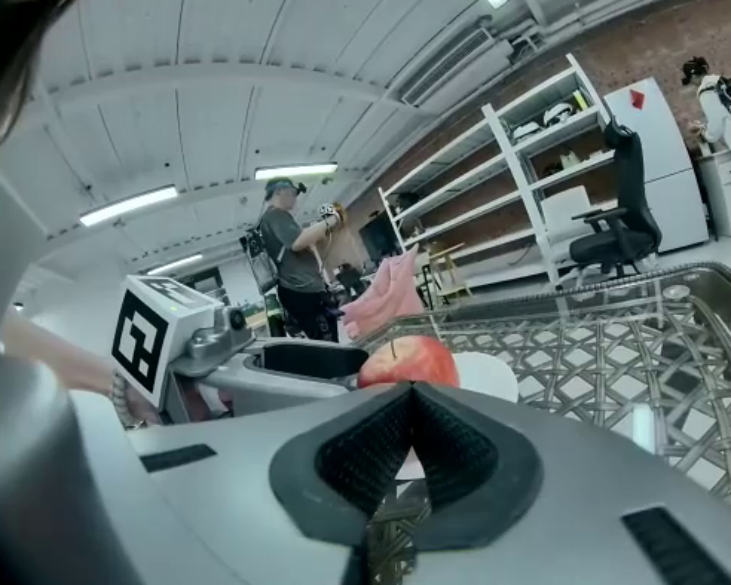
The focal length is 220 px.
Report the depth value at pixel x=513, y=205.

Its depth is about 2.30 metres.

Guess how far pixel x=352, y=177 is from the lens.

Roughly 4.07 metres from the viewpoint.

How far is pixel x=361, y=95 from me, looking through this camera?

Roughly 1.99 metres from the viewpoint.

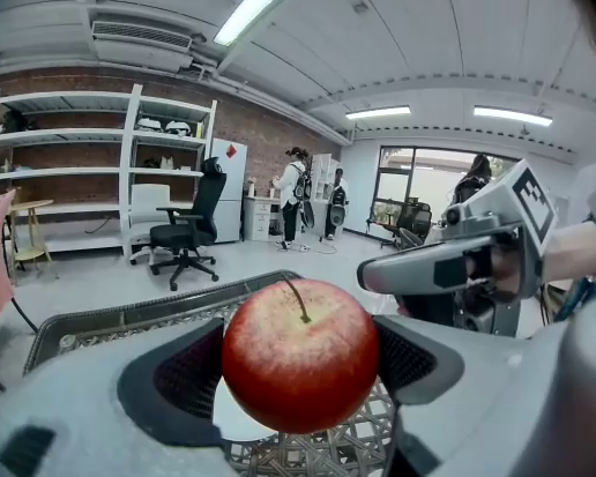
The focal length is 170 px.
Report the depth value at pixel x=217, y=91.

Its depth is about 2.27 metres.

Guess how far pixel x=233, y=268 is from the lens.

Roughly 1.90 metres from the viewpoint.

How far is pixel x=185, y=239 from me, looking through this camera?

Roughly 1.33 metres from the viewpoint.

